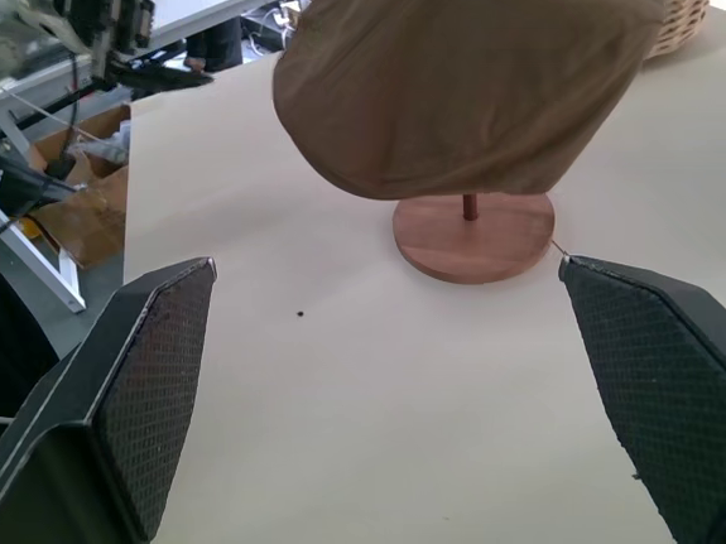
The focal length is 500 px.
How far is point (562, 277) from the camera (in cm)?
10.7
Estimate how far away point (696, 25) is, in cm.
55.1
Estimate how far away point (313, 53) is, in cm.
32.7
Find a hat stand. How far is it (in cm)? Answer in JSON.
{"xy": [486, 244], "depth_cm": 42.3}
